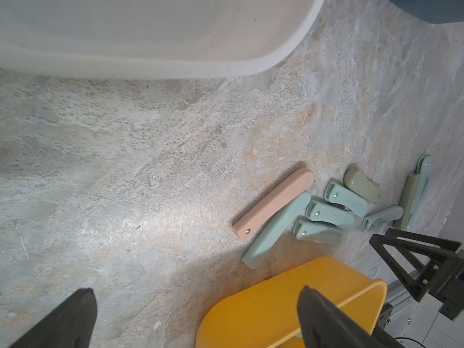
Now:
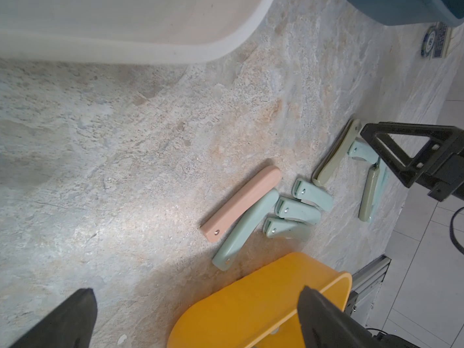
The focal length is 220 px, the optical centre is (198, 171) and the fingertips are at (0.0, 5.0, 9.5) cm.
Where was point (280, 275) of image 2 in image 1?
[308, 278]
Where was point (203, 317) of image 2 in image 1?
[232, 311]
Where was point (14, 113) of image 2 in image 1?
[81, 118]
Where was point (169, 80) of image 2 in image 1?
[210, 87]
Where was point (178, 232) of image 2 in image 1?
[212, 229]
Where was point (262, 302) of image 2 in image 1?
[291, 302]
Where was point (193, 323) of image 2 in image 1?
[220, 317]
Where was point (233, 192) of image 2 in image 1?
[264, 193]
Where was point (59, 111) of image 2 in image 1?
[116, 116]
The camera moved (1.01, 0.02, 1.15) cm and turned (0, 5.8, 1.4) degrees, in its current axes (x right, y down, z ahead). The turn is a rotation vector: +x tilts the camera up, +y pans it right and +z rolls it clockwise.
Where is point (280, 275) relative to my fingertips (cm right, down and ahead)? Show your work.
In image 1: (308, 278)
Lens distortion: small
Without the rotation = (308, 278) rotated by (0, -5.8, -1.4) degrees = (284, 271)
Shift in x = 284 - 280 = 4 px, too small to triangulate
Depth ≈ 24.6 cm
Right of the camera ≈ 9.2 cm
Down from the camera ≈ 10.8 cm
From the fingertips = (right, down, depth) - fingertips = (9.2, 10.8, 24.6) - (0.0, 5.0, 9.5) = (9.2, 5.8, 15.1) cm
Between the fingers? no
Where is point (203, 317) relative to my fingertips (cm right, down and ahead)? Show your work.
In image 1: (232, 311)
Lens distortion: small
Without the rotation = (232, 311) rotated by (0, -5.8, -1.4) degrees = (213, 309)
Shift in x = 213 - 203 = 10 px
Pixels from centre = 213 - 198 = 15 px
Depth = (focal length * move right - pixels from centre * move ahead) / shift = (220 * 1.01 - 15 * 1.15) / 10 = (222.2 - 17.25) / 10 = 204.95 / 10 = 20.5 cm
Right of the camera ≈ 0.5 cm
Down from the camera ≈ 12.7 cm
From the fingertips = (right, down, depth) - fingertips = (0.5, 12.7, 20.5) - (0.0, 5.0, 9.5) = (0.5, 7.7, 11.0) cm
Between the fingers? no
